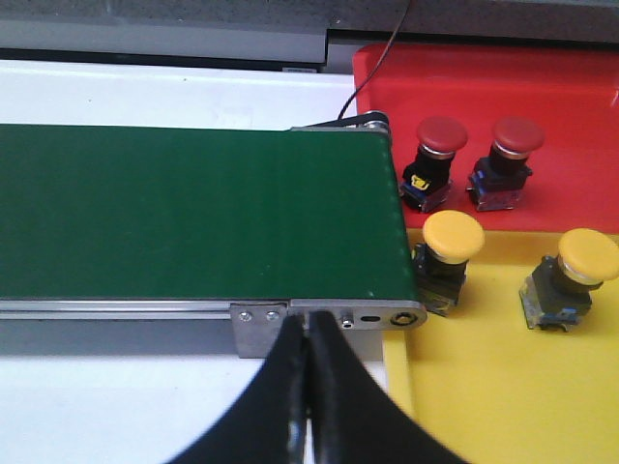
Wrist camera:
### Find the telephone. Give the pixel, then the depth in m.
not in this picture

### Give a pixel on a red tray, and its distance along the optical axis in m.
(562, 81), 0.528 meters

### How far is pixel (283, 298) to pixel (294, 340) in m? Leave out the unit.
0.177

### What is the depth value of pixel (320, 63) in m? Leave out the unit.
0.543

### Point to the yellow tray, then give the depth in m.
(483, 386), 0.313 meters

